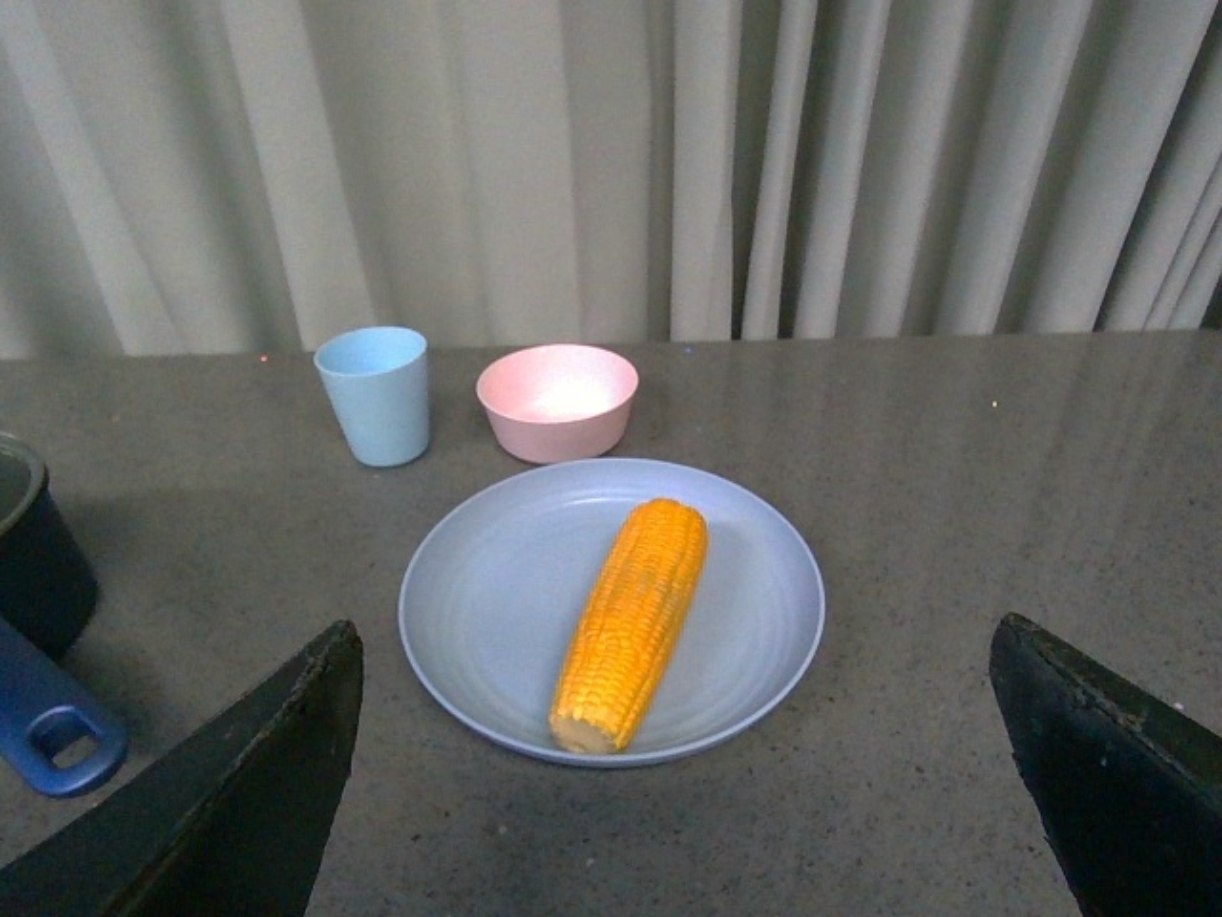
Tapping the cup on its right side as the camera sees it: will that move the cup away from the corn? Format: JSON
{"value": "yes"}

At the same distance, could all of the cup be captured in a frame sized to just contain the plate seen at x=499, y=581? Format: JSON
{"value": "yes"}

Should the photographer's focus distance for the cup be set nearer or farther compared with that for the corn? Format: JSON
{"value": "farther"}

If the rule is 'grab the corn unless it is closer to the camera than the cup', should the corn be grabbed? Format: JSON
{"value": "no"}

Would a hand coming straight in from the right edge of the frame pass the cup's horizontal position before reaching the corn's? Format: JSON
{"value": "no"}

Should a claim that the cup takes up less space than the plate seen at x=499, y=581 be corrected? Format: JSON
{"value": "no"}

